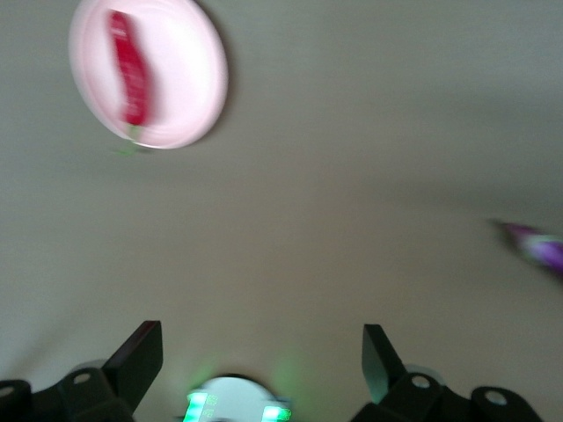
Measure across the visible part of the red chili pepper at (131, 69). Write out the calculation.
Real size ≈ 3.1 cm
Edge pixels: (121, 71), (147, 68)
Size in the image = √((147 − 121)² + (71 − 68)²) = 26 px
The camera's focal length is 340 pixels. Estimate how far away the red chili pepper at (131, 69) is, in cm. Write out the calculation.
Depth = focal length × real size / size in the image = 340 × 3.1 / 26 = 40.5 cm
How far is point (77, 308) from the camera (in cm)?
65.8
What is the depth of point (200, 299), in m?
0.598
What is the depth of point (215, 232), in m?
0.536
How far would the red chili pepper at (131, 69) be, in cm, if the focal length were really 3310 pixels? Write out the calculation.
Depth = focal length × real size / size in the image = 3310 × 3.1 / 26 = 394.7 cm
